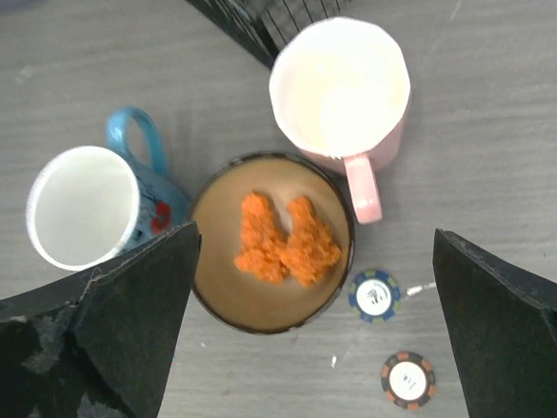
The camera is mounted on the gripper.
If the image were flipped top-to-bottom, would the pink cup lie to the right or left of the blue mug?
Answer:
right
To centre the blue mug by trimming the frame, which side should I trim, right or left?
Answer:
right
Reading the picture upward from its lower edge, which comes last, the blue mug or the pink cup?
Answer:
the pink cup
